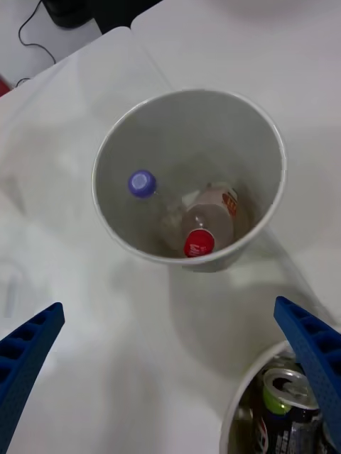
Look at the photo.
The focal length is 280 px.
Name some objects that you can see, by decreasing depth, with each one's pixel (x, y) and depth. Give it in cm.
white paper bucket: [190, 140]; 39.0 cm
black soda can: [288, 421]; 23.3 cm

